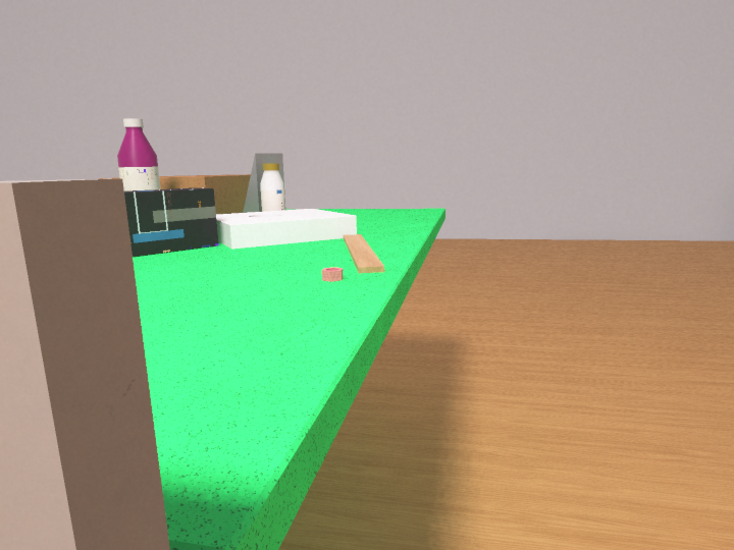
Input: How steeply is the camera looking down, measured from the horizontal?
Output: 12°
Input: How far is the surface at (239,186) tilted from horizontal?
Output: 90°
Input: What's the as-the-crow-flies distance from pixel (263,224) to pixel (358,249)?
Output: 0.16 meters
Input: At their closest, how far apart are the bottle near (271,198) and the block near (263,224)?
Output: 0.01 meters
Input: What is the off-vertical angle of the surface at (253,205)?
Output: 0°
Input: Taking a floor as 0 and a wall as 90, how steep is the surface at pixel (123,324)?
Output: 90°
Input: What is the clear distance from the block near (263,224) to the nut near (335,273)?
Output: 0.25 meters
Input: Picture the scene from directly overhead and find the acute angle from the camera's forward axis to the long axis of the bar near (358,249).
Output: 6°
